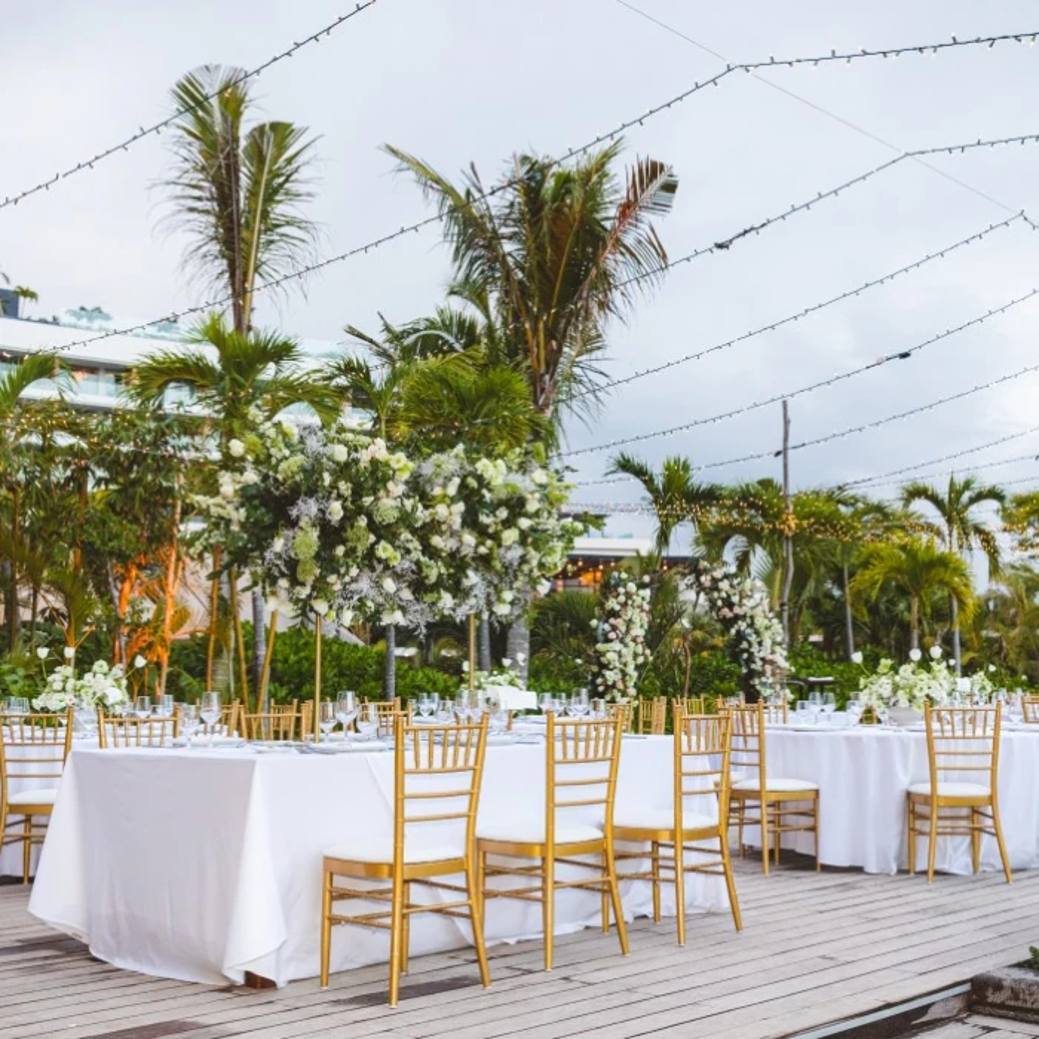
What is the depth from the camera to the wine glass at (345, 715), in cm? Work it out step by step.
Edges: (343, 691), (346, 735)
Physical span across the view ~ 18.5 cm
Apparent span = sqrt((346 - 343)**2 + (735 - 691)**2) = 44 px
Focal length ~ 1400 px
Distance from the camera = focal length * physical span / apparent span = 1400 * 18.5 / 44 = 588.6 cm
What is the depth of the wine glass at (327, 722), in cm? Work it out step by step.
Edges: (326, 700), (326, 738)
Physical span across the view ~ 17.2 cm
Apparent span = 738 - 700 = 38 px
Distance from the camera = focal length * physical span / apparent span = 1400 * 17.2 / 38 = 633.7 cm
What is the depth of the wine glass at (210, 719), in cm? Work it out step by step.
Edges: (208, 691), (208, 741)
Physical span across the view ~ 20.8 cm
Apparent span = 741 - 691 = 50 px
Distance from the camera = focal length * physical span / apparent span = 1400 * 20.8 / 50 = 582.4 cm
